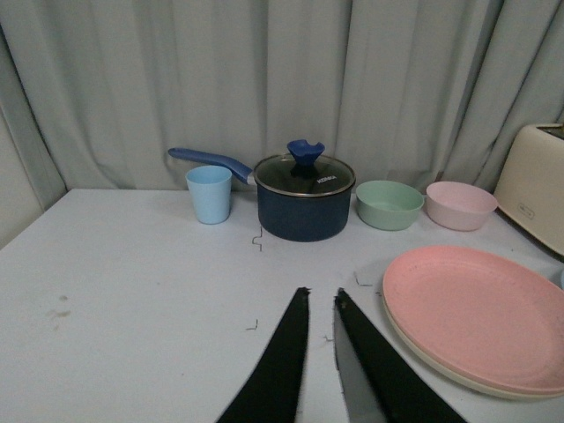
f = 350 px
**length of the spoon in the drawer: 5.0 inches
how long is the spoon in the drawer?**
the spoon in the drawer is 5.0 inches long.

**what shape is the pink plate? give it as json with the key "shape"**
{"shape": "round"}

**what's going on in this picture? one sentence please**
a dark gripper reaches in over a table with a lidded pot, a blue cup, two small bowls, a pink plate and a cream-coloured object at the right edge.

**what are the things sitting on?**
a white tabletop

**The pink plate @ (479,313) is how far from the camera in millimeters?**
431 millimeters

